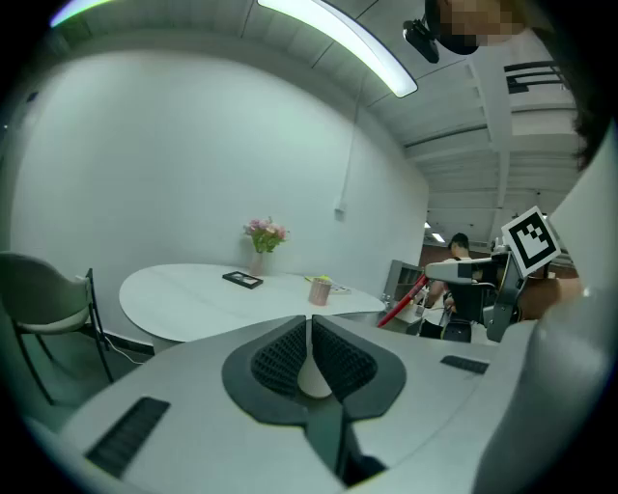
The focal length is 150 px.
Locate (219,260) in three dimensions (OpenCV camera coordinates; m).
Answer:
(-0.539, 0.080, 0.802)

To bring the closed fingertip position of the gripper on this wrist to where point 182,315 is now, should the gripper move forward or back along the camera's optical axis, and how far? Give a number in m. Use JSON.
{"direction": "forward", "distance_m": 0.183}

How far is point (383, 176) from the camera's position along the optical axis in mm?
1441

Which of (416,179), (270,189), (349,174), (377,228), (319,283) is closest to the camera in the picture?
(319,283)

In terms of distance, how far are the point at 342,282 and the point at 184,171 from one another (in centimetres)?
144.6

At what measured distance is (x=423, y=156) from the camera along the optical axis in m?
1.50

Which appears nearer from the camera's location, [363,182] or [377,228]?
[363,182]

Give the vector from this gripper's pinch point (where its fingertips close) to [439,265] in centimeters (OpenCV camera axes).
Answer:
(18.8, -2.5, 6.5)

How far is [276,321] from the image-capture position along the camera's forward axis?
9.6cm

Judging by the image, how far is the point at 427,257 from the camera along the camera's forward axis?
4459mm

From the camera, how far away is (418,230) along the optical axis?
2.08m

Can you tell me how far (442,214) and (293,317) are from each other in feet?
15.62

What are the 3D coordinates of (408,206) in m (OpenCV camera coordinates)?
(1.427, -0.572, 1.812)

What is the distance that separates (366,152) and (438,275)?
1530mm

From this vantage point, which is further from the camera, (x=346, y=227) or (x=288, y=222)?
(x=346, y=227)

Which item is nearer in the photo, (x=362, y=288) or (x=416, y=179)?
(x=362, y=288)

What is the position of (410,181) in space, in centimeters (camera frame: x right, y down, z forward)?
(150.2, -96.1, 179.6)

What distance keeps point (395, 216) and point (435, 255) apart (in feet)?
14.29

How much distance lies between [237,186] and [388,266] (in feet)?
5.95

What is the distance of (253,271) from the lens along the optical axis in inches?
30.29

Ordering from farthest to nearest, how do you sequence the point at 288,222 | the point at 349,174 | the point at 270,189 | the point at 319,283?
the point at 349,174, the point at 288,222, the point at 270,189, the point at 319,283

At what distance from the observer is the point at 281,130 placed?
854mm

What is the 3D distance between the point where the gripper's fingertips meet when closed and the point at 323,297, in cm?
52.7

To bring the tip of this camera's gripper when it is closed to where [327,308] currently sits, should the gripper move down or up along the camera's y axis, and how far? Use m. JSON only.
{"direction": "down", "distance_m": 0.213}

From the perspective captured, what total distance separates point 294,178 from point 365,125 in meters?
1.10

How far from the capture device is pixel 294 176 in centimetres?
95.3

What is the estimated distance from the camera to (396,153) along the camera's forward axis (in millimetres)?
1547
